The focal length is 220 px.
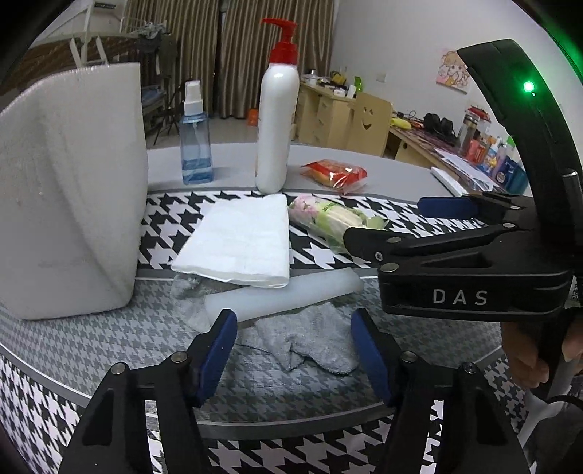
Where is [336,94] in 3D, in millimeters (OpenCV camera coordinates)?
(318, -1182, 1334)

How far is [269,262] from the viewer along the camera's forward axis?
140 mm

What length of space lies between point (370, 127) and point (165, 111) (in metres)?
2.685

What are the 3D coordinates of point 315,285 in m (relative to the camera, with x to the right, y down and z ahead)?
(0.014, 0.021, 0.147)

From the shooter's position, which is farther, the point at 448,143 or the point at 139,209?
the point at 448,143

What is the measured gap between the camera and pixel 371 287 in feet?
0.592

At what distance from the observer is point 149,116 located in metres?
2.186

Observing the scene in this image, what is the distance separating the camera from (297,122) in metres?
2.329

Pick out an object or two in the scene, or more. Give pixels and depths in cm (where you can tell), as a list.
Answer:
- pump bottle (277, 120): 18.9 cm
- grey cloth (302, 350): 11.9 cm
- foam strip (284, 295): 13.8 cm
- foam box (69, 190)
- folded white towel (240, 241): 15.4 cm

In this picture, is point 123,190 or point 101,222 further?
point 123,190

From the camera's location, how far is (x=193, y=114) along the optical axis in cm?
19.6

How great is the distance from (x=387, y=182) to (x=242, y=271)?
11.59 inches

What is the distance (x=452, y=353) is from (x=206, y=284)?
200 millimetres

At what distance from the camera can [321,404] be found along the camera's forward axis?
113 millimetres

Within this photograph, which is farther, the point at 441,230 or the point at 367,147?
the point at 367,147

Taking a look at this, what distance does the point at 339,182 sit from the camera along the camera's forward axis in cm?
26.2

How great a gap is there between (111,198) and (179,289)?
0.081 meters

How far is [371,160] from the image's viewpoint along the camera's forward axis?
384 mm
